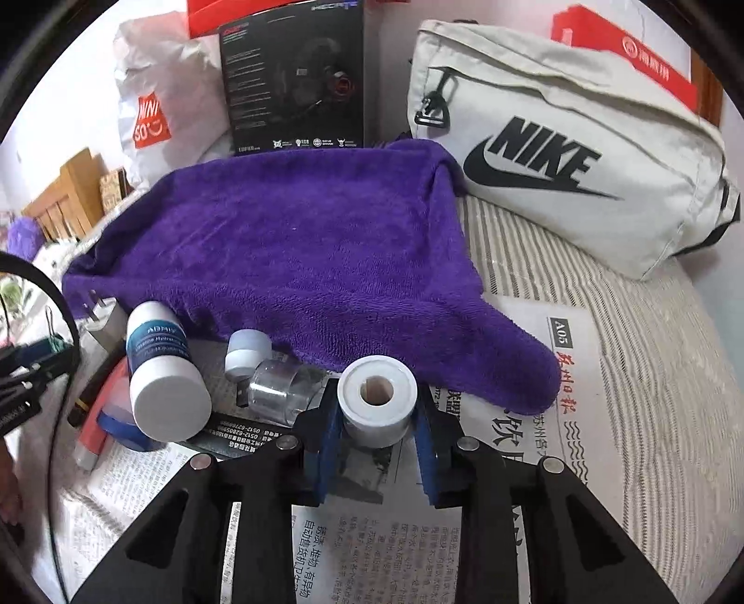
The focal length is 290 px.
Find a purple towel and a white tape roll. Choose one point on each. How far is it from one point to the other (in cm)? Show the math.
Purple towel: pixel (337, 252), depth ≈ 18.9 cm
White tape roll: pixel (378, 390), depth ≈ 10.6 cm
Difference across the image ≈ 7.6 cm
Depth difference = 18.9 - 10.6 = 8.3 cm
Total distance = √(difference across the image² + depth difference²) = √(7.6² + 8.3²) = 11.3 cm
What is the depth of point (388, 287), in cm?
16.6
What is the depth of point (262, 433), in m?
0.105
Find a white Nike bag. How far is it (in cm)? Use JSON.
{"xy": [559, 135], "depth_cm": 16.2}
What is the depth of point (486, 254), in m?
0.200
